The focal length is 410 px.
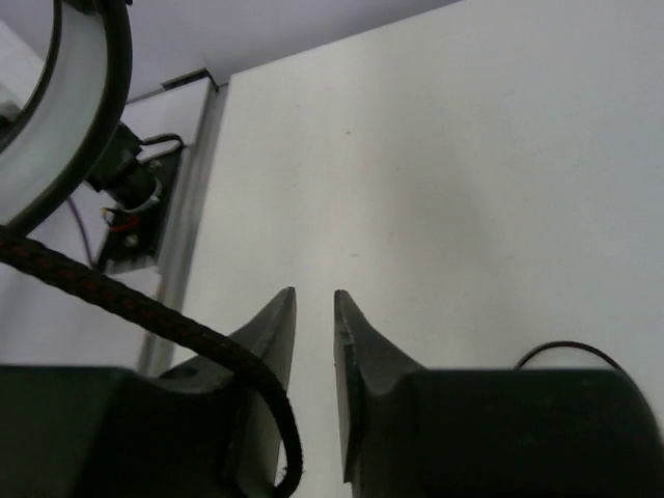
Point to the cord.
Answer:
[125, 301]

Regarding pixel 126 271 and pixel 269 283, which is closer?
pixel 269 283

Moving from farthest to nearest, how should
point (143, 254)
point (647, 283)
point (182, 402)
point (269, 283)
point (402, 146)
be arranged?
point (143, 254) > point (402, 146) > point (269, 283) > point (647, 283) > point (182, 402)

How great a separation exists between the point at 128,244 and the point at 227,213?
0.15m

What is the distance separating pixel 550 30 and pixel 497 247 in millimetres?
358

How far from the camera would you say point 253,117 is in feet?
2.10

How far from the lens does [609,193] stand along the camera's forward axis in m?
0.38

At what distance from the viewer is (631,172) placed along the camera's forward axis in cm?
38.5

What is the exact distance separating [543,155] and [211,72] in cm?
61.8

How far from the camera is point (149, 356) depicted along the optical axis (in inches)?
17.63

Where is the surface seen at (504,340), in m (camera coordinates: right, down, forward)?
(0.143, 0.071, 0.336)

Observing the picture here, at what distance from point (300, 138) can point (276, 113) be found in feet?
0.28

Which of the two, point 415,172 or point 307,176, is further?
point 307,176

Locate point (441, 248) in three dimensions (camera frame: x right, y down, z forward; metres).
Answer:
(0.108, -0.007, 0.404)

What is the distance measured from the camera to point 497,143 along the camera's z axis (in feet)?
1.50

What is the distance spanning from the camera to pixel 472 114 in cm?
49.4

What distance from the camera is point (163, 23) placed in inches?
27.28

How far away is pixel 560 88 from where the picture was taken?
474mm
